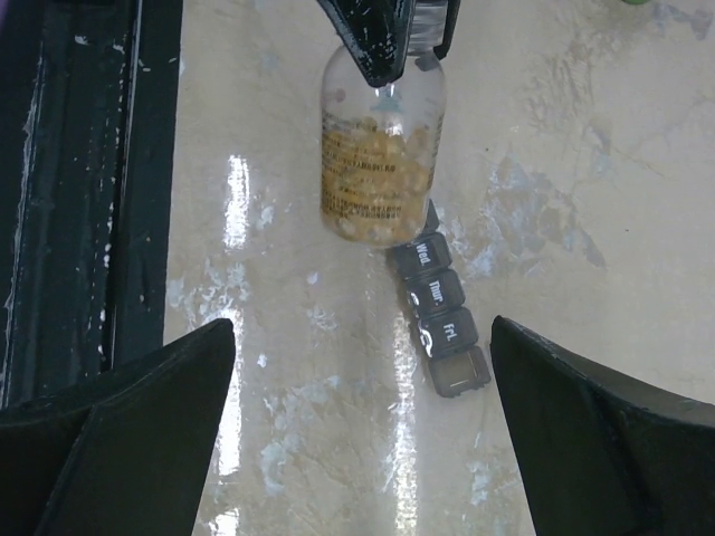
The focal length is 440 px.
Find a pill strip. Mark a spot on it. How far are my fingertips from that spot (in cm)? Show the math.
Where the fingertips would meet: at (362, 327), depth: about 14.9 cm
Pill strip: at (445, 326), depth: about 30.6 cm
Forward = object depth - fingertip depth = 30.6 - 14.9 = 15.7 cm
Right of the fingertips: about 5.6 cm
Down from the fingertips: about 1.8 cm
Distance = sqrt(forward^2 + right^2 + down^2) = sqrt(15.7^2 + 5.6^2 + 1.8^2) = 16.8 cm
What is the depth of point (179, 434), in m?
0.105
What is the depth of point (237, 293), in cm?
32.4
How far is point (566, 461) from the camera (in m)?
0.095
